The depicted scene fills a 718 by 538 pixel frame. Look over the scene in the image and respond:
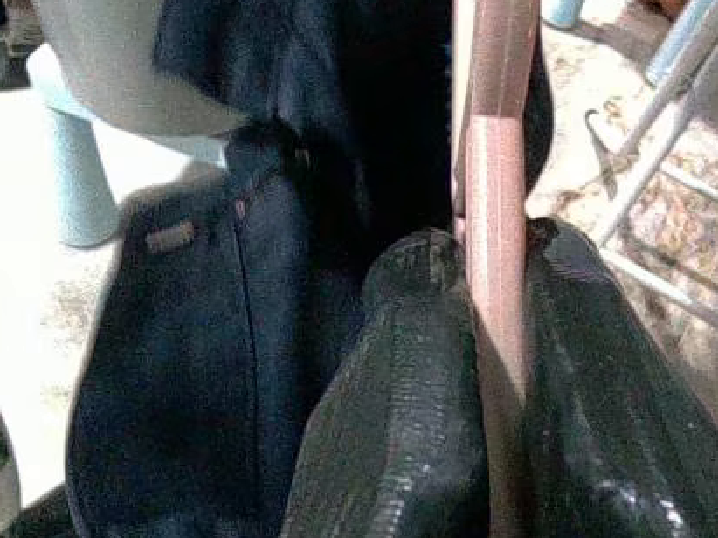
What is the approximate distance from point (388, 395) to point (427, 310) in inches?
0.49

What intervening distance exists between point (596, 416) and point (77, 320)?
3.103 ft

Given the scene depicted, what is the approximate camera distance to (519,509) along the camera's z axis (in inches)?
2.80

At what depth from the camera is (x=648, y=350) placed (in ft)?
0.219

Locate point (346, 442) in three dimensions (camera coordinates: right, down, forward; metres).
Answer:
(-0.001, 0.015, 0.063)

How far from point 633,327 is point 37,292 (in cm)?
97.3

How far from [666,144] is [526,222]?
833 mm

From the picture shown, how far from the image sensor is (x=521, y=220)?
80 millimetres

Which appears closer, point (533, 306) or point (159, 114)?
point (533, 306)

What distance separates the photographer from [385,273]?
83 millimetres

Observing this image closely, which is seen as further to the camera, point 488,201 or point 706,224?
point 706,224

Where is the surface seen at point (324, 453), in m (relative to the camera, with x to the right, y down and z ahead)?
(-0.003, 0.016, 0.064)

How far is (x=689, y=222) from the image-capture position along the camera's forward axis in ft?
3.732

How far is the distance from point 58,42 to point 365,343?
669mm

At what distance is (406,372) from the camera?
0.065 meters

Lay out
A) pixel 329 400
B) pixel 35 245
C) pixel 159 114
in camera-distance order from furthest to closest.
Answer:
1. pixel 35 245
2. pixel 159 114
3. pixel 329 400

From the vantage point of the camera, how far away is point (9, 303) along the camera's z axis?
3.049 ft

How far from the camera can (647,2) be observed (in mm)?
1452

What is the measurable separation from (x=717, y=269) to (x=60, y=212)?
3.185ft

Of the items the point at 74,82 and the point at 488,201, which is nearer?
the point at 488,201

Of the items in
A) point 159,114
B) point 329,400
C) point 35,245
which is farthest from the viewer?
point 35,245

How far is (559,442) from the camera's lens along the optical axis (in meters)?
0.061

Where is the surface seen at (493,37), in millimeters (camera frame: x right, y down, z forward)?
(15, -26, 78)
